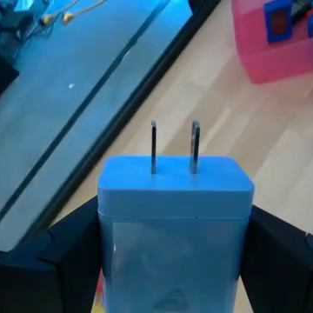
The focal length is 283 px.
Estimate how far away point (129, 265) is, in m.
0.086
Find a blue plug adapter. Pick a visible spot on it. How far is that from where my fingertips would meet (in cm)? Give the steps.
Where the fingertips would meet: at (166, 208), depth ≈ 11.0 cm
Blue plug adapter: at (173, 216), depth ≈ 8.0 cm
Forward = object depth − fingertip depth = 8.0 − 11.0 = -3.0 cm
Right of the fingertips ≈ -0.1 cm
Down from the fingertips ≈ -0.3 cm
Distance = √(forward² + right² + down²) = √((-3.0)² + (-0.1)² + (-0.3)²) = 3.0 cm
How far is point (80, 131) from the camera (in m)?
1.890
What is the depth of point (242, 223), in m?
0.081
